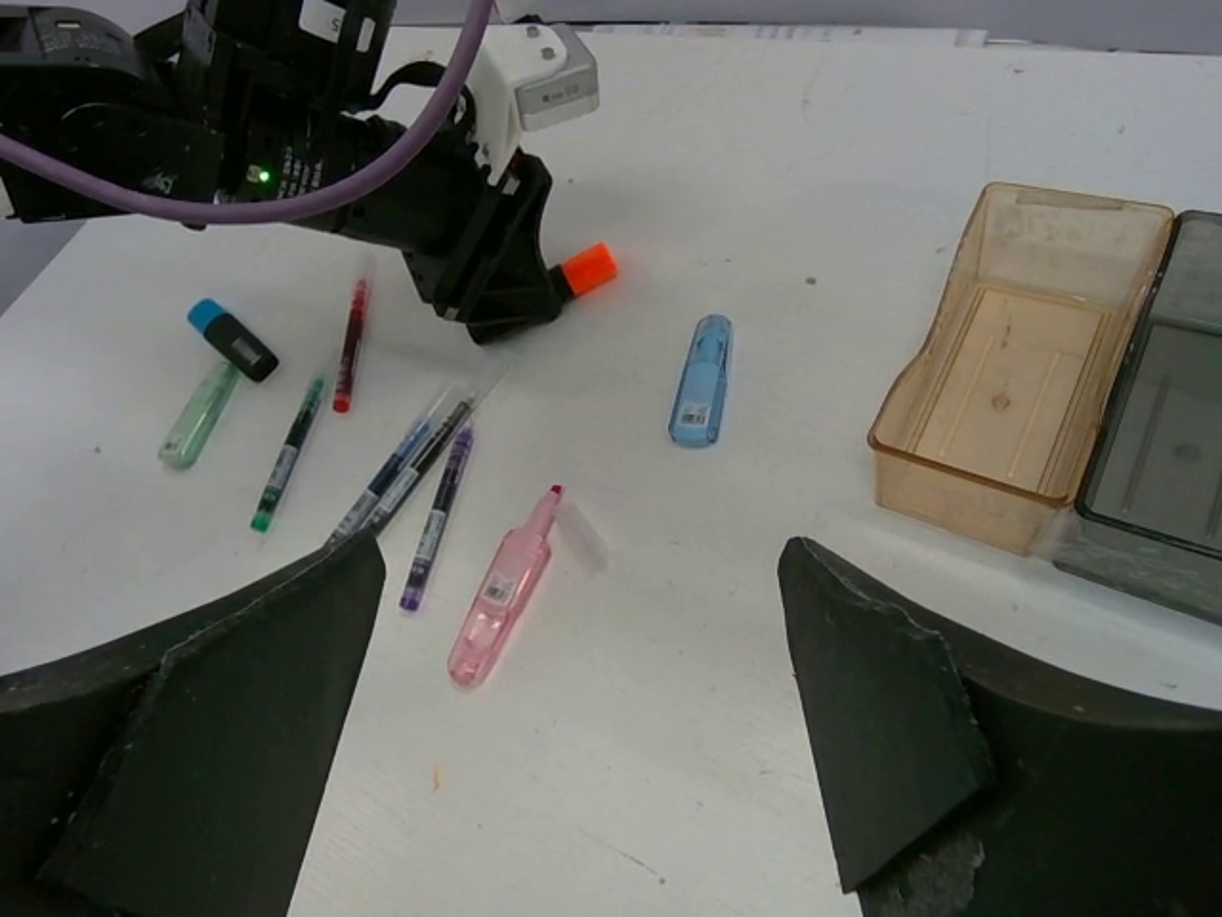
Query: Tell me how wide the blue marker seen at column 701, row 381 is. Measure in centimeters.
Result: 2.7 cm
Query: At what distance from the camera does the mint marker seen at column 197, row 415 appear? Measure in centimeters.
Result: 52.8 cm
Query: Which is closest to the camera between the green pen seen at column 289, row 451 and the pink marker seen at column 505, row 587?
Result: the pink marker
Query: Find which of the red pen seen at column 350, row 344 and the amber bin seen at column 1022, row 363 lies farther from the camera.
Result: the red pen
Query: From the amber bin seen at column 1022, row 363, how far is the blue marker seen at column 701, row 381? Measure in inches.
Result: 6.5 in
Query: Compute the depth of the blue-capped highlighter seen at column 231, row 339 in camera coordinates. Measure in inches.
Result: 21.8 in
